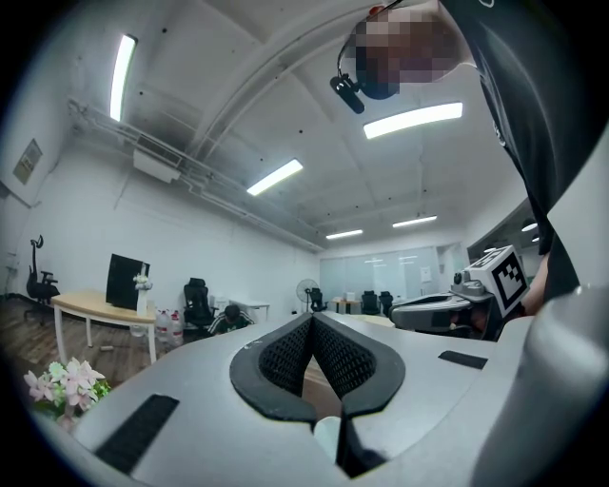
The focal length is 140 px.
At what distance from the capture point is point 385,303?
4120 millimetres

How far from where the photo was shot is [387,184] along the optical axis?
3355 millimetres

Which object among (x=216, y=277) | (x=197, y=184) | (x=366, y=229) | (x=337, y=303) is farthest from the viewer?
(x=366, y=229)

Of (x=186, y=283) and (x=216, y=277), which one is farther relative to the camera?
(x=216, y=277)

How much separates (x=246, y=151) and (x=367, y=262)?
4.946m

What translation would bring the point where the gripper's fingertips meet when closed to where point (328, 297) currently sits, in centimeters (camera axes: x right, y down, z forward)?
(79.3, 208.6, 528.8)

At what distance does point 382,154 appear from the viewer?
2.517 metres

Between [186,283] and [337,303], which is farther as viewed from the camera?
[337,303]

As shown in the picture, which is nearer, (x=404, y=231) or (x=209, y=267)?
(x=209, y=267)

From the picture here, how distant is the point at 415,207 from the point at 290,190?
415.5 centimetres

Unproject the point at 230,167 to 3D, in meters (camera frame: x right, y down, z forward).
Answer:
(-1.800, -1.744, 2.892)

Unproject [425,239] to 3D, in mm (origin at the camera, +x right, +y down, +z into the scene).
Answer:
(3953, -117, 4062)

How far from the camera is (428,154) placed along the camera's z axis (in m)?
2.251

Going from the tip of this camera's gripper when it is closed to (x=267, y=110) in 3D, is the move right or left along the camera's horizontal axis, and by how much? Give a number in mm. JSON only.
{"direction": "left", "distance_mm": 647}

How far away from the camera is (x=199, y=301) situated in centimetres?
220.8

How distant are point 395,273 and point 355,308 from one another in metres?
1.817

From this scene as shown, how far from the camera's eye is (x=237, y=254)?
335.2cm

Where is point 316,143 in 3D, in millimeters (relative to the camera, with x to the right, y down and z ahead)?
(153, -1886, 2403)

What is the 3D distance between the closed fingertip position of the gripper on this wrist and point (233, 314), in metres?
2.109

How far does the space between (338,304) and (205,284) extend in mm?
3786

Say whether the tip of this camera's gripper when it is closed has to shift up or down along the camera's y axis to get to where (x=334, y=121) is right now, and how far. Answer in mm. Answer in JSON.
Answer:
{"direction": "up", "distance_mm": 2072}

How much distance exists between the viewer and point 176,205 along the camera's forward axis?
2284 millimetres

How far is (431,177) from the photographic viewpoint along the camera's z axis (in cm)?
284.6

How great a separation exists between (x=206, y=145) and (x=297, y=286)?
4.416 metres

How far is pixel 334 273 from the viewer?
18.342 feet

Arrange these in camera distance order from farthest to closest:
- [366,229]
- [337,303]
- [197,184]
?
[366,229], [337,303], [197,184]

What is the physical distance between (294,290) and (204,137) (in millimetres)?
4717
